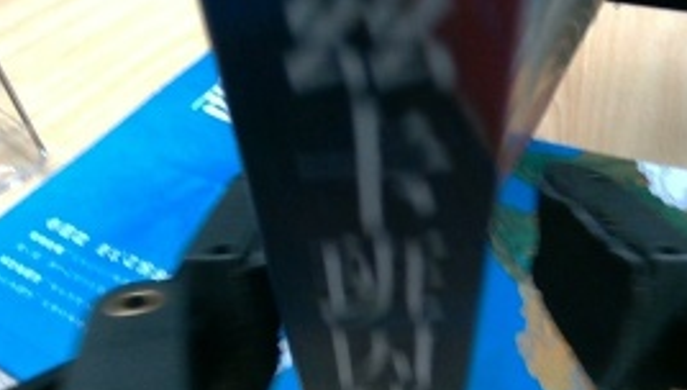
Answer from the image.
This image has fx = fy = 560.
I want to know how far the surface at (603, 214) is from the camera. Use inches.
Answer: 3.2 in
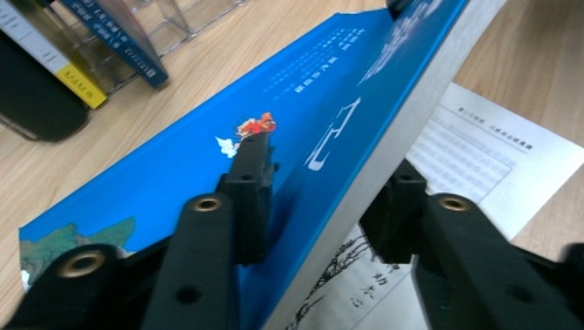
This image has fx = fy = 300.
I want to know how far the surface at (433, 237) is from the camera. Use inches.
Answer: 2.7 in
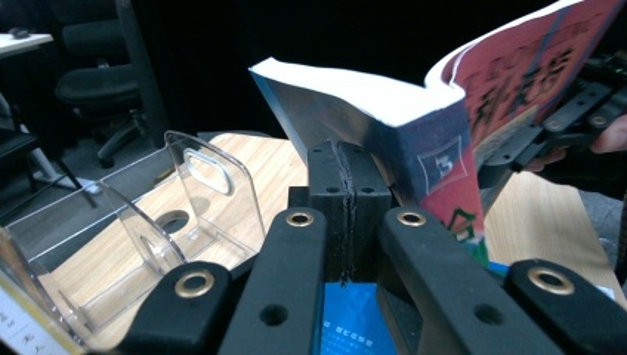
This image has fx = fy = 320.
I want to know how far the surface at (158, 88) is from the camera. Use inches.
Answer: 53.0 in
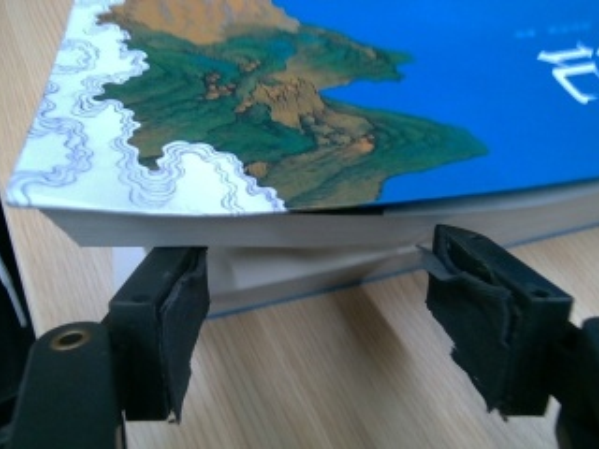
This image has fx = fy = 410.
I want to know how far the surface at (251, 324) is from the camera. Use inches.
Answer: 4.6 in
